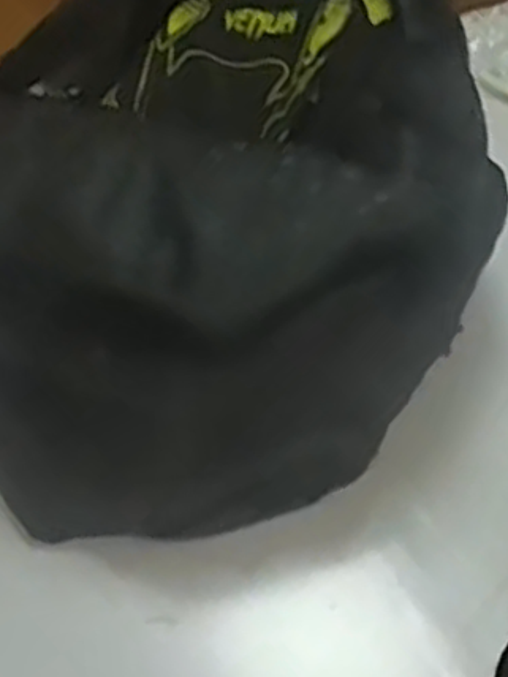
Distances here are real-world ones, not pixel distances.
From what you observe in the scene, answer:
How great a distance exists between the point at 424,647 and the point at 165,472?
25.5 cm

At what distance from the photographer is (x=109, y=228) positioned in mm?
778

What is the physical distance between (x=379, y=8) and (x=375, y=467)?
39.8 centimetres

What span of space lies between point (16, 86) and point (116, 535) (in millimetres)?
392

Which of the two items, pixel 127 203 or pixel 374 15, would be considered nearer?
pixel 127 203

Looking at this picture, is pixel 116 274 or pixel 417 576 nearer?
pixel 116 274

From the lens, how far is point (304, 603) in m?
0.86

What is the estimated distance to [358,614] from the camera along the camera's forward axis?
0.86 metres

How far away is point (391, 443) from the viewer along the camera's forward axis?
91.4 cm

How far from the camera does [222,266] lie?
0.76 m

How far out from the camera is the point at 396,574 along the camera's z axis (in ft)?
2.87

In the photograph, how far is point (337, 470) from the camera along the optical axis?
0.87 meters

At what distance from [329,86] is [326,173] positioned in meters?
0.12

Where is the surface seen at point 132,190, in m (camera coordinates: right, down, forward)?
(-0.091, -0.110, 0.767)

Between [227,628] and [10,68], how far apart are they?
1.661 feet

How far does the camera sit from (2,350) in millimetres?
853

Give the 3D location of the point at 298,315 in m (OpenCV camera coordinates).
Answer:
(0.035, -0.018, 0.800)

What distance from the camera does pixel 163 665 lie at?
0.85 meters

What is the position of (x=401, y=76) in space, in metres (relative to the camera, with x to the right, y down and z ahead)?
(0.122, -0.217, 0.843)

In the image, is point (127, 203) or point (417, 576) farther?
point (417, 576)

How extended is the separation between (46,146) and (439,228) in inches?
12.75
